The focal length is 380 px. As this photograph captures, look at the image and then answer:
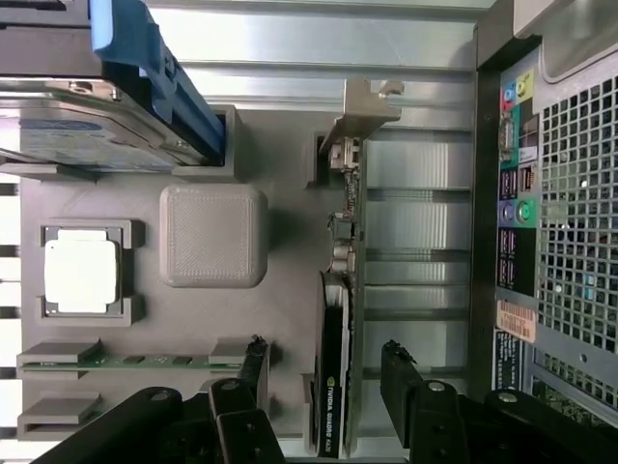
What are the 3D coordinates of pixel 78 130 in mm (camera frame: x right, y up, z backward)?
(-81, 38, -133)

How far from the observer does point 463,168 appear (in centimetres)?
25.5

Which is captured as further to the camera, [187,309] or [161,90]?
[187,309]

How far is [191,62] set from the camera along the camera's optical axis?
24.8 cm

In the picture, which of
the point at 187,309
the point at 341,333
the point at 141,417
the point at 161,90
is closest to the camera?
the point at 141,417

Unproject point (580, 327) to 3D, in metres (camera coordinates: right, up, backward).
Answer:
(0.122, -0.041, -0.168)

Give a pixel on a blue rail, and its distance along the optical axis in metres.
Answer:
(144, 69), 0.096 metres

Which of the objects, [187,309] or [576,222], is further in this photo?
[187,309]

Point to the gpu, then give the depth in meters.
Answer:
(337, 319), 0.171 meters

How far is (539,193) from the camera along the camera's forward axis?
198 mm

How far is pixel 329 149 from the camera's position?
194 mm

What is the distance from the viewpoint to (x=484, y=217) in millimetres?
238

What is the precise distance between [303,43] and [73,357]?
240mm

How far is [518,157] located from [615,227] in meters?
0.078

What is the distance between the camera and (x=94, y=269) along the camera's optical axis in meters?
0.226

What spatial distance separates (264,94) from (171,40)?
0.230 ft

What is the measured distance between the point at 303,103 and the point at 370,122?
5.13 inches

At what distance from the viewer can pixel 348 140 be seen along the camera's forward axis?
0.545 feet

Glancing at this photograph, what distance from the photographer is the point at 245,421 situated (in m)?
0.084
